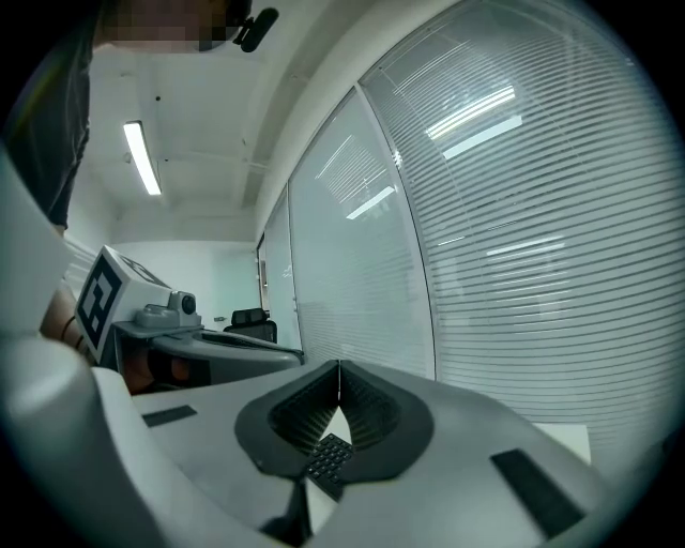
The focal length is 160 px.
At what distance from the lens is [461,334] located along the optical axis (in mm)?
376

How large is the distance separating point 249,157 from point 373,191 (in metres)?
2.59

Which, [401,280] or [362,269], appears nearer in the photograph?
[401,280]

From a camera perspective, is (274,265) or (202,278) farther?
(202,278)

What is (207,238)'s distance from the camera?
7.881 feet

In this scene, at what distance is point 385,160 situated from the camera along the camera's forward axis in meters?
0.54

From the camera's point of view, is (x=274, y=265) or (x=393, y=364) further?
(x=274, y=265)

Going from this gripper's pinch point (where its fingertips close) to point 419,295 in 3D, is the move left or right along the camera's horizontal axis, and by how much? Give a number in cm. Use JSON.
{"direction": "right", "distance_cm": 23.7}

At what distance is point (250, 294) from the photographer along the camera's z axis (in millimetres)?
2601

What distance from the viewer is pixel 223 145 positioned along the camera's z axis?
67.37 inches

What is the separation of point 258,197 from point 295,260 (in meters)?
2.38

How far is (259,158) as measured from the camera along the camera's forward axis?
2119 millimetres

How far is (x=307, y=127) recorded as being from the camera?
3.627ft

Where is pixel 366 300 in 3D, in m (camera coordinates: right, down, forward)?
(0.097, 0.102, 0.668)

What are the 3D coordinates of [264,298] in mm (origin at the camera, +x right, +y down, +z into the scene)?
(-1368, 384, 2639)

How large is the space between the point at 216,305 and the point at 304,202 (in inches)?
93.08

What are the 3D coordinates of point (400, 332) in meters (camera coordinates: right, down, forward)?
(0.203, 0.200, 0.538)

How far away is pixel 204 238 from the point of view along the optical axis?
93.71 inches

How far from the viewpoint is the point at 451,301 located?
40.5 centimetres

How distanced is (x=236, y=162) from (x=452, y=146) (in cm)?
310.2

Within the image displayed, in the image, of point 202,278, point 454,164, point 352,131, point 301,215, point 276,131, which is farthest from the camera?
point 202,278

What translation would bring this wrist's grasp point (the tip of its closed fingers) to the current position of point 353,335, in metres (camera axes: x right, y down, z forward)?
(0.055, 0.228, 0.629)

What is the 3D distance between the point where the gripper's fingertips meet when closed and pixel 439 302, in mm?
437

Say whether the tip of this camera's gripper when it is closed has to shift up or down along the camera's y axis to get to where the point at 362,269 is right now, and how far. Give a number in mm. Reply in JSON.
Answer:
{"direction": "up", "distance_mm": 82}

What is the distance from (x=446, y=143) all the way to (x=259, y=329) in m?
1.68

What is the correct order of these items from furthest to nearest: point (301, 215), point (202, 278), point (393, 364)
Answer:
point (202, 278) > point (301, 215) > point (393, 364)

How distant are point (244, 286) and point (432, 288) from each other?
2.92m
